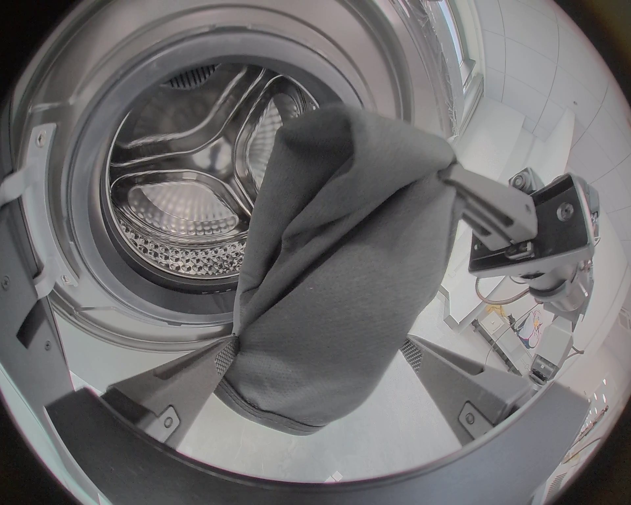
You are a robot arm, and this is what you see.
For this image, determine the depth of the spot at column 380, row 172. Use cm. 5.7 centimetres
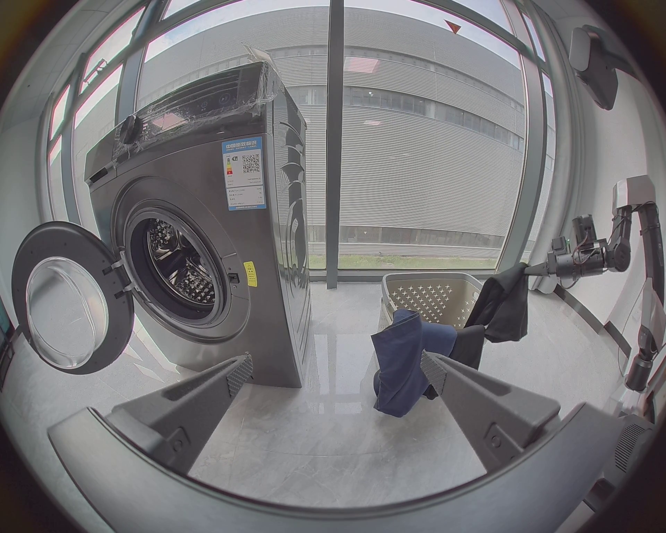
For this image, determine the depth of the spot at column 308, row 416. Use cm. 47.3 centimetres
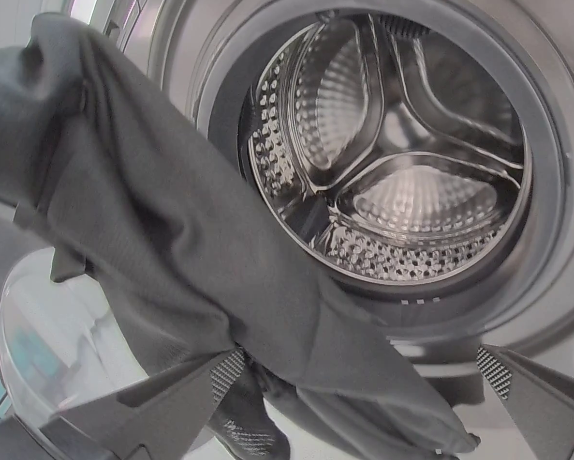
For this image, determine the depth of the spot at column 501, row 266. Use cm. 17.3 centimetres
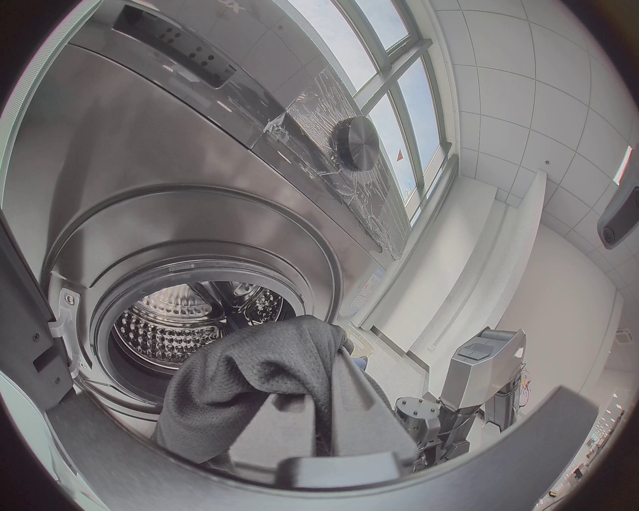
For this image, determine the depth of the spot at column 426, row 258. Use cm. 208.9 centimetres
